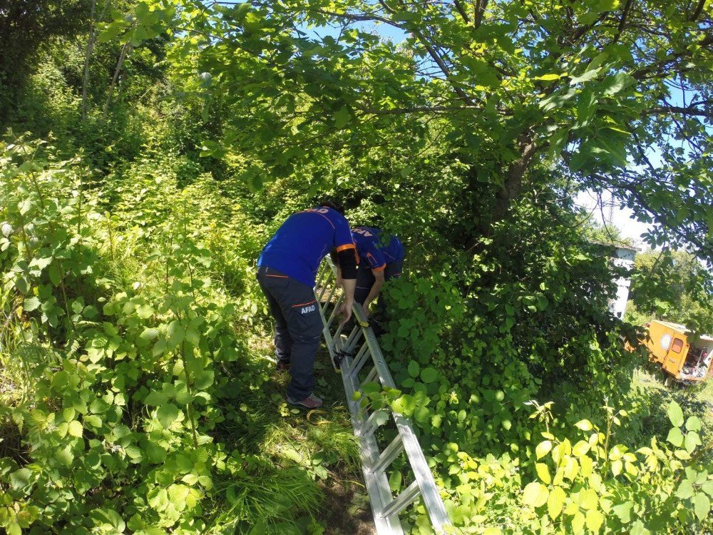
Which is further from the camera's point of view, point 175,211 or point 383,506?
point 175,211

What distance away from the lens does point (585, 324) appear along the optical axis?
4188 millimetres

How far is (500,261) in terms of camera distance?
4.27 metres

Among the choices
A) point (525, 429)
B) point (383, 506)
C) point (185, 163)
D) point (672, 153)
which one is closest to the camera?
point (383, 506)

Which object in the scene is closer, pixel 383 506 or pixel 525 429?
pixel 383 506

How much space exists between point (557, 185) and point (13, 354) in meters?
5.23

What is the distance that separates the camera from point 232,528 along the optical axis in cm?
216

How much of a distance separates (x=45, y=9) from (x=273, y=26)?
424 inches

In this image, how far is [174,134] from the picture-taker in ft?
33.3

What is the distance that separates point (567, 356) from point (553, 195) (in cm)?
188

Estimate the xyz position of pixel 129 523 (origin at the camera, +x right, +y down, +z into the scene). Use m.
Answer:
(-1.01, 1.14, 1.92)

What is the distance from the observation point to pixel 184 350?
2.16 m

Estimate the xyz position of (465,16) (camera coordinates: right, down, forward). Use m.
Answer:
(0.94, -2.17, 3.73)

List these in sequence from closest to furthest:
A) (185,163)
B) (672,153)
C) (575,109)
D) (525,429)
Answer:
(575,109)
(525,429)
(672,153)
(185,163)

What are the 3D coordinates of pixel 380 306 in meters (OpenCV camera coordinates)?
(0.25, 0.40, 4.44)

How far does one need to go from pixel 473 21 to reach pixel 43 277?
423 cm

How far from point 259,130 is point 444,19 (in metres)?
1.47

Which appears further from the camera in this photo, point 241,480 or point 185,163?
point 185,163

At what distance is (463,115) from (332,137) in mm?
1344

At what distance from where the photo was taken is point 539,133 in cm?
228

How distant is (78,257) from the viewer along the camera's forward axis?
8.49ft

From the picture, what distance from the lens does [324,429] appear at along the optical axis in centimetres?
315

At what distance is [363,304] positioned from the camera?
171 inches
